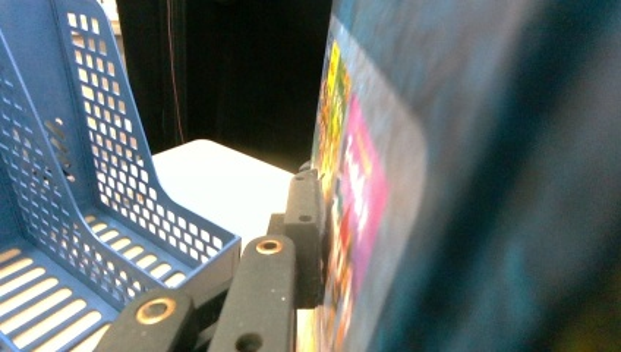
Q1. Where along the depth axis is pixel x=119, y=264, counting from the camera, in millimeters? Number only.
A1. 268

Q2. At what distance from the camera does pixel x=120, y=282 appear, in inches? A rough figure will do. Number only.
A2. 11

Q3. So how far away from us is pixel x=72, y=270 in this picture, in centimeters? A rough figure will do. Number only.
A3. 33

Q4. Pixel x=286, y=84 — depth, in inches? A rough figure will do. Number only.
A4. 49

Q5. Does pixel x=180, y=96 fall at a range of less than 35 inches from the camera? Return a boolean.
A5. False

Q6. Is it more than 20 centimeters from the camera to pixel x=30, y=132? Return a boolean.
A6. True

